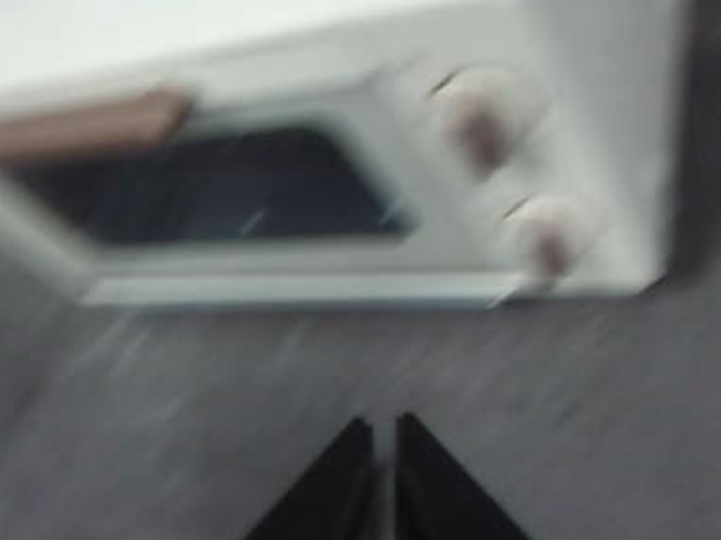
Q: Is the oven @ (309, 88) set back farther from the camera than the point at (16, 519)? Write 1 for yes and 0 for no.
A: 0
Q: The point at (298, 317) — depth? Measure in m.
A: ~0.500 m
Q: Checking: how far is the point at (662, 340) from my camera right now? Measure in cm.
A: ~38.7 cm
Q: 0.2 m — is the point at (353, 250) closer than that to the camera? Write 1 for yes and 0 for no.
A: 0
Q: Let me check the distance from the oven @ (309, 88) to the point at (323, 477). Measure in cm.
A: ~23.5 cm
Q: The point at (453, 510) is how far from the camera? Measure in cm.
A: ~9.2 cm
